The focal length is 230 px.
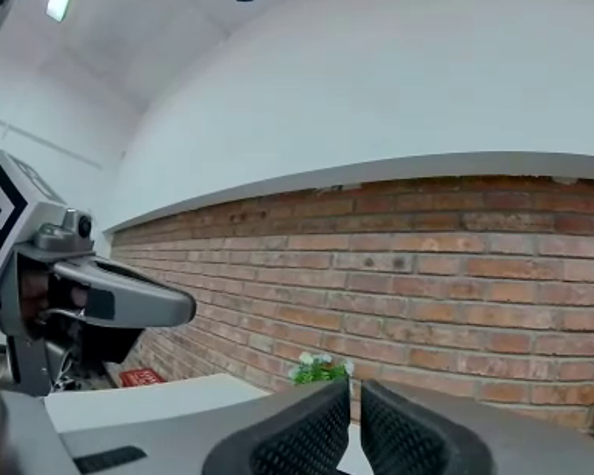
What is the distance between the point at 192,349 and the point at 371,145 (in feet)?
3.691

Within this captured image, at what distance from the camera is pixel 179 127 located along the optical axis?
1546 mm

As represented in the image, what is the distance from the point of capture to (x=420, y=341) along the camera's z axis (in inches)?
19.37

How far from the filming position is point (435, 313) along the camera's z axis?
49.1 cm

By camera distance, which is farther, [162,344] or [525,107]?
[162,344]

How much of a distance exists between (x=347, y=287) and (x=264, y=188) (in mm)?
475

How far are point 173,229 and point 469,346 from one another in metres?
1.601

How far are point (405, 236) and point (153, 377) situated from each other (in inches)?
56.43

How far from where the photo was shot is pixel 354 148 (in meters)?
0.614

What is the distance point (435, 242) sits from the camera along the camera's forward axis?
54.5cm

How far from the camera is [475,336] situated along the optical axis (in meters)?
0.416

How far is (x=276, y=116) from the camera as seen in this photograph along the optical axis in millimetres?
868

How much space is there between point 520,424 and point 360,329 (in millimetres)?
607

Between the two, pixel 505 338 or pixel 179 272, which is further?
pixel 179 272

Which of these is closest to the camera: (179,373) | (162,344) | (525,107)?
(525,107)

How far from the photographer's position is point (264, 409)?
0.071m

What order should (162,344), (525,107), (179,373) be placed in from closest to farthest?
(525,107) < (179,373) < (162,344)

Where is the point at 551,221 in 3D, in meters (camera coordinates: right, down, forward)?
(0.627, -0.059, 0.371)

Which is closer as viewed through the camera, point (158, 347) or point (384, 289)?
point (384, 289)

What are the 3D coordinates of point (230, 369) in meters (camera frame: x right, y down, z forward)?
(-0.281, 0.507, 0.852)

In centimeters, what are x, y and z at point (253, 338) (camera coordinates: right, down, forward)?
(-16.8, 36.2, 82.0)

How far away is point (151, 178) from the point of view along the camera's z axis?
5.185 ft

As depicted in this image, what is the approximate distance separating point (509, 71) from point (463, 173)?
0.345 m
